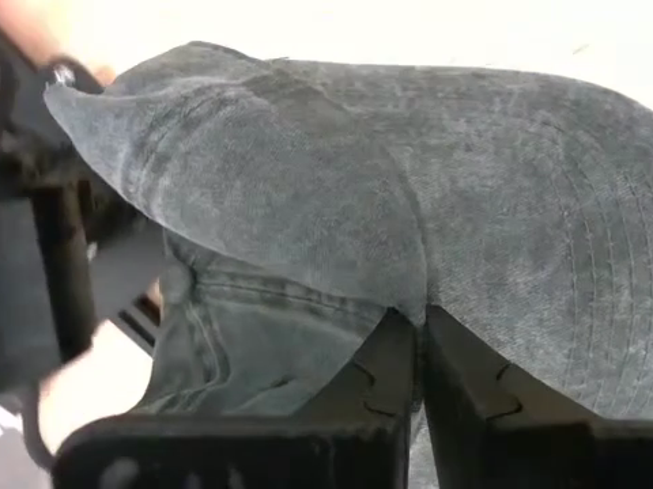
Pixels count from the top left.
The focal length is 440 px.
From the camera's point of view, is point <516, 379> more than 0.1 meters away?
No.
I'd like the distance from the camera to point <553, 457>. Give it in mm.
About 45 millimeters.
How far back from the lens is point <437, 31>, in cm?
About 28.6 centimeters.
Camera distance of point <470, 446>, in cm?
About 6.7 centimeters.
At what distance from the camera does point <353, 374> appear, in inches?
About 2.7 inches.
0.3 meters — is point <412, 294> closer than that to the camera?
Yes.
